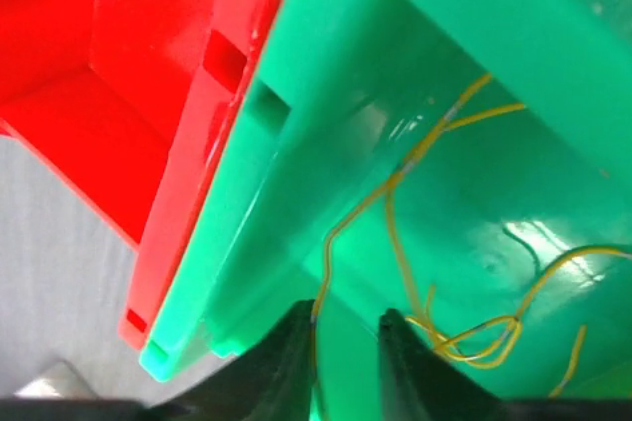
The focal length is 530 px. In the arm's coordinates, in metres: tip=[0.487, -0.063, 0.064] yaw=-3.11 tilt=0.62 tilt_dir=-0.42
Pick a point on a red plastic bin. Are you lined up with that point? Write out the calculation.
Red plastic bin: at (60, 54)
Going straight down, the gripper lands at: (413, 247)
Gap right in the picture ≈ -0.143 m
Gap up in the picture ≈ 0.048 m
Picture right, in the arm's axes = (cos(yaw), sin(yaw)) = (cos(-3.11), sin(-3.11)) = (-1.000, -0.032)
Picture up, in the arm's axes = (-sin(yaw), cos(yaw)) = (0.032, -1.000)
Move = gap right · picture right + gap up · picture up = -0.143 · (-1.000, -0.032) + 0.048 · (0.032, -1.000) = (0.145, -0.043) m
Goal = tip + move = (0.487, -0.063) + (0.145, -0.043) = (0.632, -0.106) m
Length of the move = √(0.145² + (-0.043)²) = 0.151 m
Lined up (within 0.02 m)? 0.151 ≥ 0.02, so no
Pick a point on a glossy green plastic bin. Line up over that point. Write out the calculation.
Glossy green plastic bin: at (593, 94)
Going straight down, the gripper lands at: (413, 247)
Gap right in the picture ≈ 0.054 m
Gap up in the picture ≈ 0.081 m
Picture right, in the arm's axes = (cos(yaw), sin(yaw)) = (cos(-3.11), sin(-3.11)) = (-1.000, -0.032)
Picture up, in the arm's axes = (-sin(yaw), cos(yaw)) = (0.032, -1.000)
Move = gap right · picture right + gap up · picture up = 0.054 · (-1.000, -0.032) + 0.081 · (0.032, -1.000) = (-0.051, -0.083) m
Goal = tip + move = (0.487, -0.063) + (-0.051, -0.083) = (0.436, -0.146) m
Length of the move = √((-0.051)² + (-0.083)²) = 0.097 m
Lined up before the move (within 0.02 m)? 0.097 ≥ 0.02, so no
